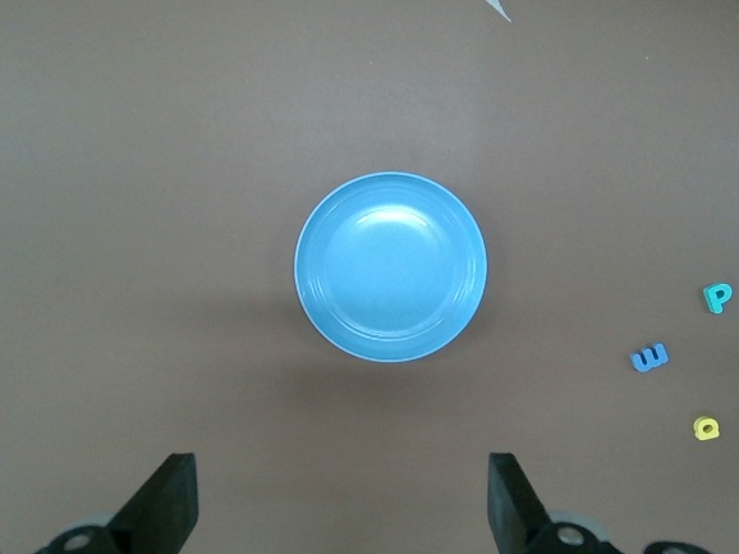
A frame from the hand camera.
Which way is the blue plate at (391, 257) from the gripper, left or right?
Right, I think.
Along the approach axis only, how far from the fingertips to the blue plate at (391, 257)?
368 mm from the fingertips.
